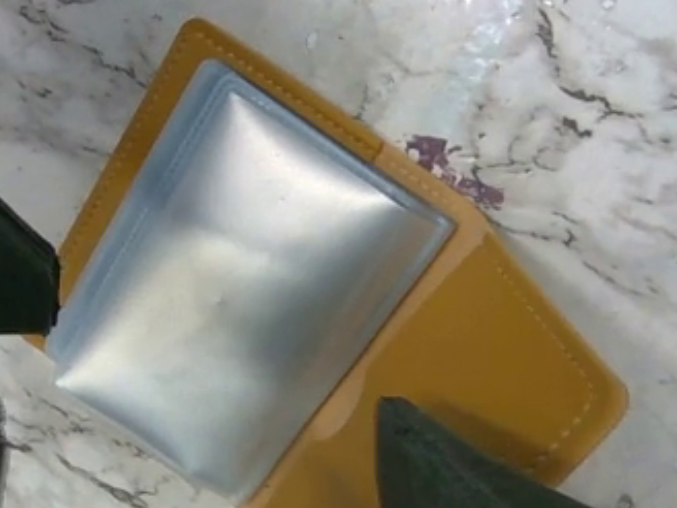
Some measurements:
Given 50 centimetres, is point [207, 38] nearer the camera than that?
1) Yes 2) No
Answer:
1
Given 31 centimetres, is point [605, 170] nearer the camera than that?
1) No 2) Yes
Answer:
2
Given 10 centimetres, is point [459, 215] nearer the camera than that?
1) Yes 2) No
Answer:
2
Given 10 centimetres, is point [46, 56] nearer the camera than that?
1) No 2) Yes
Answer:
1
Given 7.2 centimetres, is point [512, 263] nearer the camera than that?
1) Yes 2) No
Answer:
2
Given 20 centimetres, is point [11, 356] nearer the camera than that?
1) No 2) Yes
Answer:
1
